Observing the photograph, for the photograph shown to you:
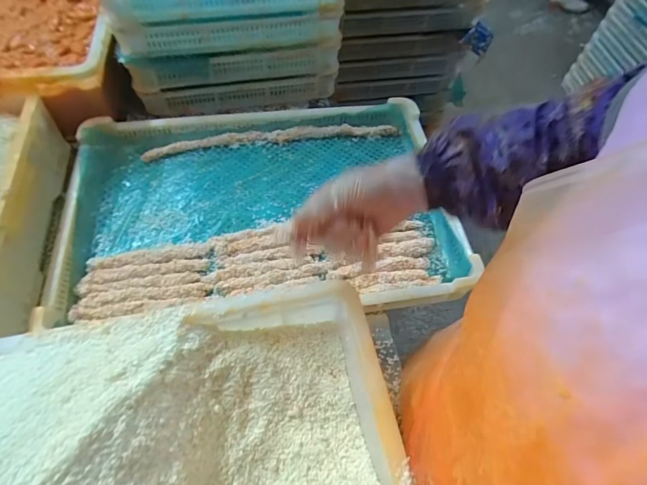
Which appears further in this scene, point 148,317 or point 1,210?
point 1,210

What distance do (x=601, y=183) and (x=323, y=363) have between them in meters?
0.360

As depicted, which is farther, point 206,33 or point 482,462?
point 206,33

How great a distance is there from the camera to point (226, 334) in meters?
0.468

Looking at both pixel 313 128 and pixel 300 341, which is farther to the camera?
pixel 313 128

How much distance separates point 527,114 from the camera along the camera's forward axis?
38.9 centimetres

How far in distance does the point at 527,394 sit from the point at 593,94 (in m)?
0.315

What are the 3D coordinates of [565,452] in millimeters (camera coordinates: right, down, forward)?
(116, 101, 186)

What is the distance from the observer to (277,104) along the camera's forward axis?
32.93 inches

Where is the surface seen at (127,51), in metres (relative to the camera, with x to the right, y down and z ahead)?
(-0.364, -0.355, 0.723)

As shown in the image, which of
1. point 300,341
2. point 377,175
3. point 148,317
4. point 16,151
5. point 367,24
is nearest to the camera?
point 377,175

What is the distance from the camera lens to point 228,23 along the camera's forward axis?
0.716 metres

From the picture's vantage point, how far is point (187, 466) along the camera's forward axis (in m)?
0.372

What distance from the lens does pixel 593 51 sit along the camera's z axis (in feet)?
6.907

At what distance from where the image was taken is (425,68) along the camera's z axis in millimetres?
1004

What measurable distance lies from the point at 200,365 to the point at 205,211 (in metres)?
0.309

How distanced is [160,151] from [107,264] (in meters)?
0.250

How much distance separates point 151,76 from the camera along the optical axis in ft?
2.512

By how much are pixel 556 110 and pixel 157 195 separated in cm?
60.2

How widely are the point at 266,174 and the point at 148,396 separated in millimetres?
433

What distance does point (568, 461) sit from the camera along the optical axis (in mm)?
184

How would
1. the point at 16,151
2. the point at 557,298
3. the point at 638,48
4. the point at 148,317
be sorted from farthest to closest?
the point at 638,48
the point at 16,151
the point at 148,317
the point at 557,298

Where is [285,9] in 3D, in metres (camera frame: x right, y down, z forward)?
(-0.069, -0.422, 0.704)
